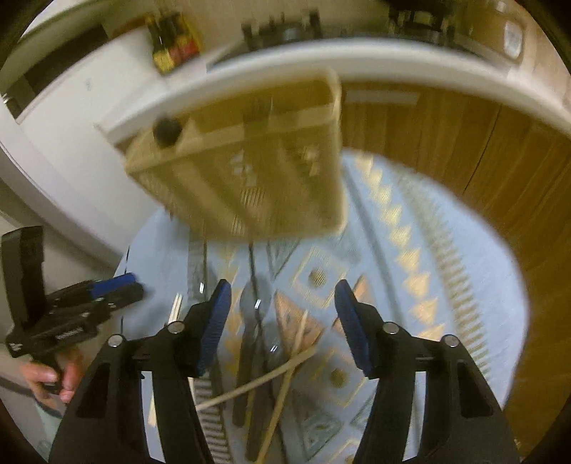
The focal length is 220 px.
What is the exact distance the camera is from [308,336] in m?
0.187

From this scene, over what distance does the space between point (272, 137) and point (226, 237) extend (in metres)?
0.161

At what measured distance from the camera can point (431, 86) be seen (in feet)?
0.869

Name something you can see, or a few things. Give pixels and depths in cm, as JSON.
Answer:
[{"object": "white counter", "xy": [410, 64], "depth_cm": 23.7}]

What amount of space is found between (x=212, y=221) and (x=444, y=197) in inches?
10.63

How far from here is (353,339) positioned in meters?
0.087

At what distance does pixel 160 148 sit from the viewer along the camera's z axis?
0.620 feet

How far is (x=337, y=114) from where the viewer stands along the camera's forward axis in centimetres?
11.1

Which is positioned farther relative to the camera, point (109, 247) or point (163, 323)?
point (109, 247)

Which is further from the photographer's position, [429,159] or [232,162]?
[429,159]

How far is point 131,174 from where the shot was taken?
0.158 metres

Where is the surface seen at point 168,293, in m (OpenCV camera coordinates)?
(-0.149, 0.078, 0.249)

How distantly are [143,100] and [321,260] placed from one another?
0.614 meters

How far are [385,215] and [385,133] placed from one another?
0.281m

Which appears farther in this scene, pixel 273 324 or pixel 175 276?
pixel 175 276

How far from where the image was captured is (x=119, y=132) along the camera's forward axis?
0.421 metres

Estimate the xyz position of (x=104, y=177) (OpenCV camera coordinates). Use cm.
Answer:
(-50.3, -15.6, 44.6)

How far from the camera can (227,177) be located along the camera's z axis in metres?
0.158
